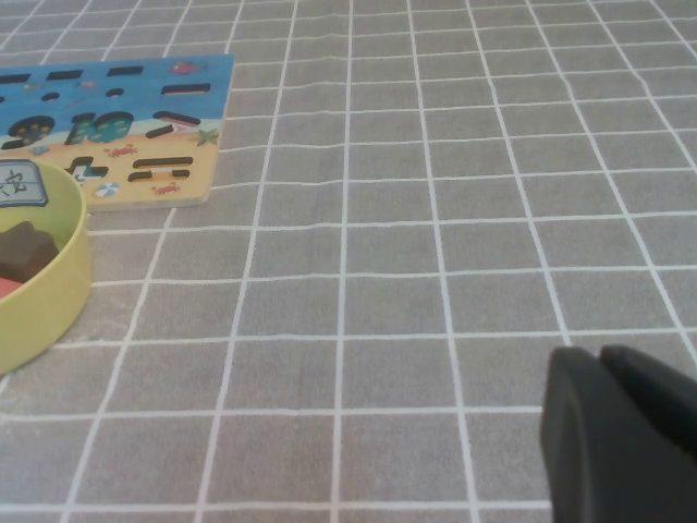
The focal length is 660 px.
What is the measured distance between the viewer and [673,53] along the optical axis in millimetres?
463

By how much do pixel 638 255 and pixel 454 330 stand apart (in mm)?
101

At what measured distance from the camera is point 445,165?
1.271 ft

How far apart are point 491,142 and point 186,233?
0.189m

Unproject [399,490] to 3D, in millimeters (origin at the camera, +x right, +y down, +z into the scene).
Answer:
(21, 79, 236)

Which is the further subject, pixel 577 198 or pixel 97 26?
pixel 97 26

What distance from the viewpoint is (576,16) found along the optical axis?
1.697 ft

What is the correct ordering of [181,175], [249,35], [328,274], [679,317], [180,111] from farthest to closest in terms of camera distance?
[249,35] → [180,111] → [181,175] → [328,274] → [679,317]

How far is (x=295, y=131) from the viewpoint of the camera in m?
0.431

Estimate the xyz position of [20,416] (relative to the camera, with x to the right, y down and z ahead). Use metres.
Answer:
(-0.134, 0.062, 0.279)

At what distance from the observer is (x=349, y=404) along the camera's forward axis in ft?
0.874

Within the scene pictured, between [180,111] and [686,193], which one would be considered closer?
[686,193]

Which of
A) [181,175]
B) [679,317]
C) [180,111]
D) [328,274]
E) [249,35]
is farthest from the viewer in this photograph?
[249,35]

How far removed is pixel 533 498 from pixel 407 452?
0.152 feet

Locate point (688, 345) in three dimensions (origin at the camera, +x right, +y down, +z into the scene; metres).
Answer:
(0.143, 0.032, 0.272)

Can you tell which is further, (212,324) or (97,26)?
(97,26)

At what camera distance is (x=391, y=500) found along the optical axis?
234 millimetres

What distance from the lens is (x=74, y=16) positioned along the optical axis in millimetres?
604

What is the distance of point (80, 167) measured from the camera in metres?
0.413

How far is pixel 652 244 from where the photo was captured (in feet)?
1.052

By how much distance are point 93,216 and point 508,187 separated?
23.5 centimetres

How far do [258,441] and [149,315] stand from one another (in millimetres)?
96

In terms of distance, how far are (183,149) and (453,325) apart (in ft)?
0.717
